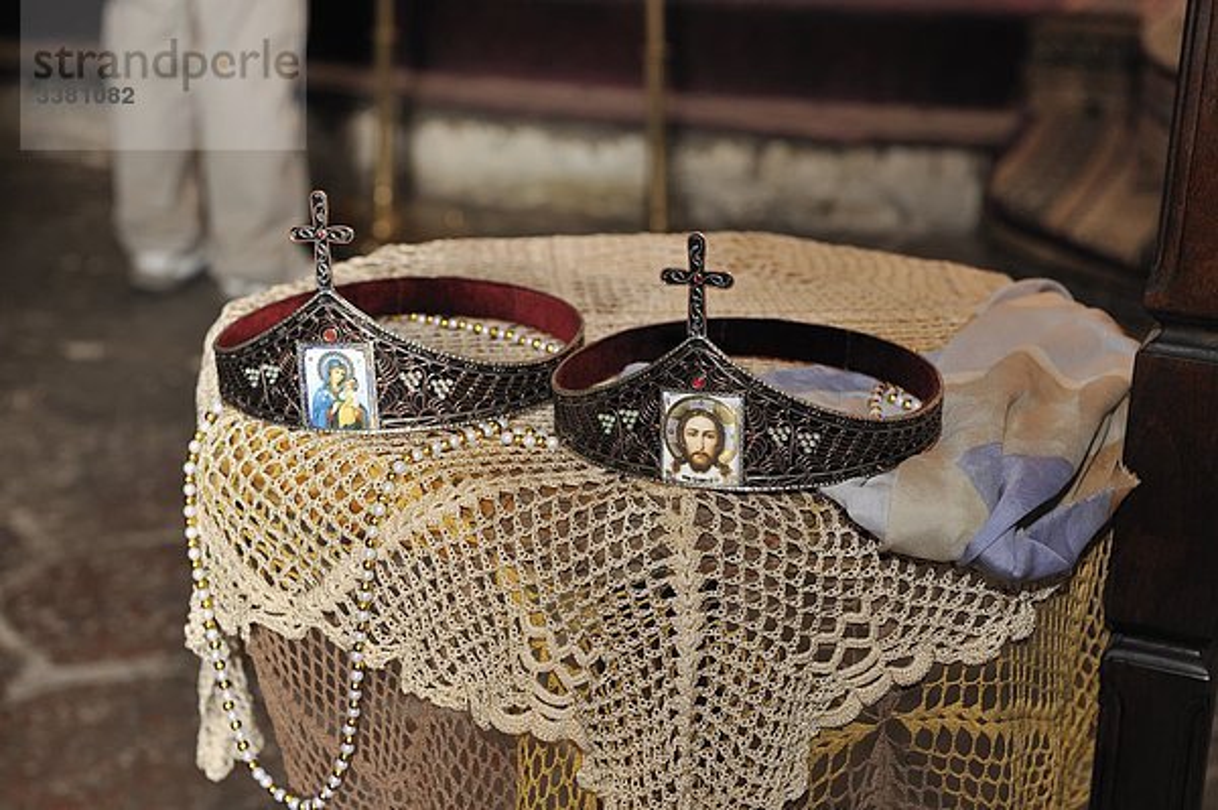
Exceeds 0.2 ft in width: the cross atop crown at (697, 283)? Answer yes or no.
No.
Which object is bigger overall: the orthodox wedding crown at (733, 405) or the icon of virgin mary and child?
The orthodox wedding crown.
